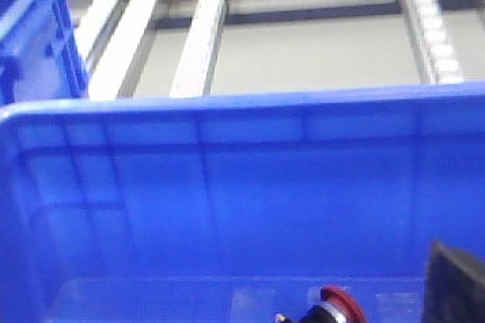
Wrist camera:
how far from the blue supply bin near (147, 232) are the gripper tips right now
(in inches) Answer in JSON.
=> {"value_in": 15.3}
